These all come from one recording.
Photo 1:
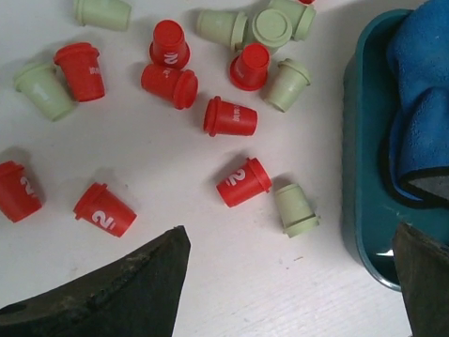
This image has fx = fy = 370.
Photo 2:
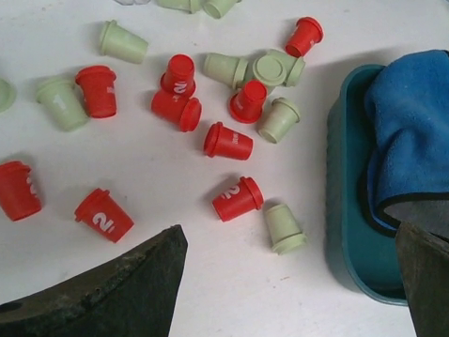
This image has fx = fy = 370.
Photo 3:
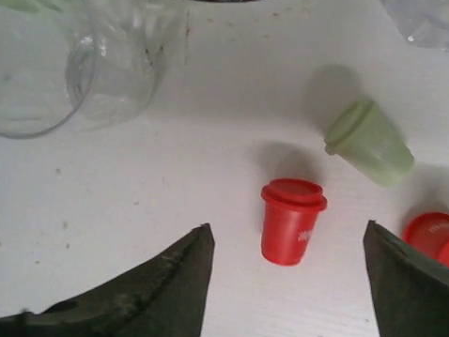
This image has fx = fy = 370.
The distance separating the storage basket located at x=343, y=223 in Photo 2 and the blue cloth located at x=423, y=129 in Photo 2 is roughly 13.5 cm.
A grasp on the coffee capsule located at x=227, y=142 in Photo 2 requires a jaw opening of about 2.9 cm.
